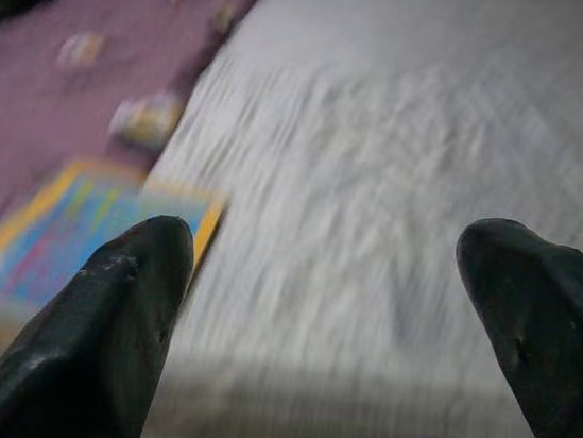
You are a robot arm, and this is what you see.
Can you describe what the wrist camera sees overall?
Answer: Two dark gripper fingers reach in from the lower left and lower right over a wrinkled whitish fabric surface. A flat blue item with a yellow-orange border lies at the left, and a few small blurry items rest on a purplish area at the upper left. The image is quite blurred.
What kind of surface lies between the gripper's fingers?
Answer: Wrinkled whitish fabric
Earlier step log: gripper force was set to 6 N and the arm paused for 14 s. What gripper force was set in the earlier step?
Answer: The gripper force was set to 6 N.
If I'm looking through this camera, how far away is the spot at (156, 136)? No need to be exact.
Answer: 54 cm.
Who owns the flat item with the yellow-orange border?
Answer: The photo can't show who owns it.
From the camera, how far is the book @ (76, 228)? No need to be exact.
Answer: 38 cm.
